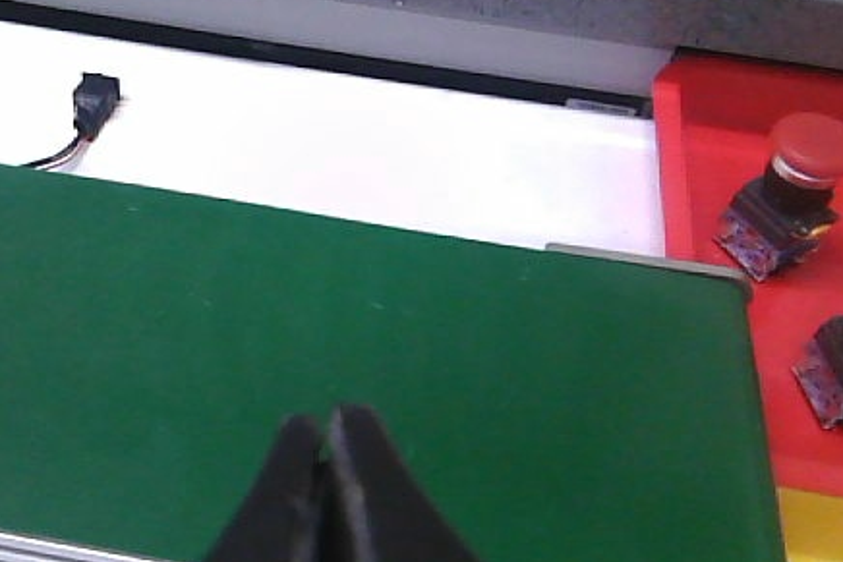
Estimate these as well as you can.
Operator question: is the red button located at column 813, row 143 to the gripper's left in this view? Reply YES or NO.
NO
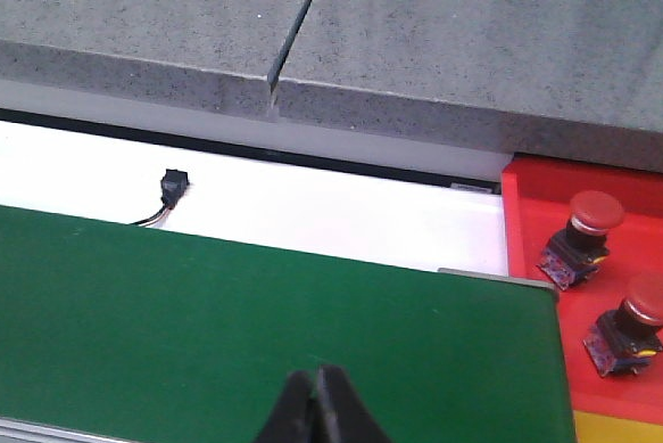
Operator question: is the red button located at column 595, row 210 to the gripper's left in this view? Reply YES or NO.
NO
